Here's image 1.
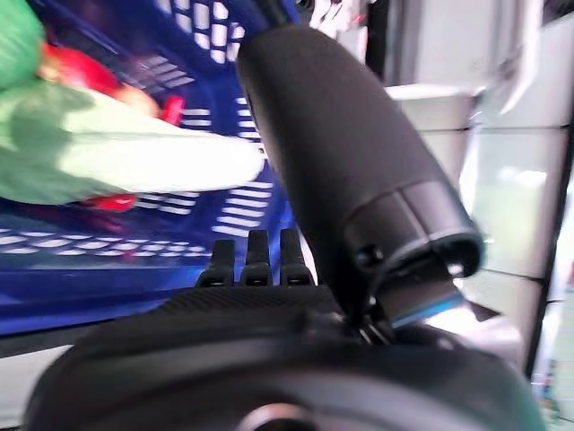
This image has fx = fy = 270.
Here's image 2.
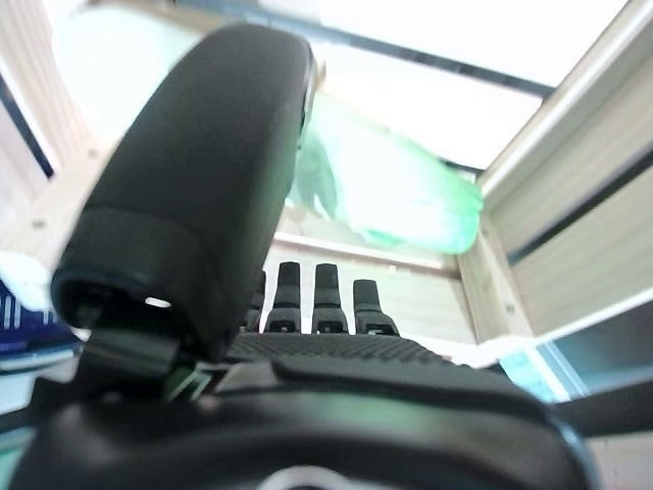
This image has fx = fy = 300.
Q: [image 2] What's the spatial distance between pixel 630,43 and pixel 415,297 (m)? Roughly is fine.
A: 0.21
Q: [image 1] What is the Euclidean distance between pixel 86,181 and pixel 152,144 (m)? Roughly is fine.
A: 0.08
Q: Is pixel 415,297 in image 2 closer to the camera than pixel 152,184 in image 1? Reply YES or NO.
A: YES.
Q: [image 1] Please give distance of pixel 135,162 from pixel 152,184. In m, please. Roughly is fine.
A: 0.03
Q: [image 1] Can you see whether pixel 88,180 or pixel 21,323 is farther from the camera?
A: pixel 88,180
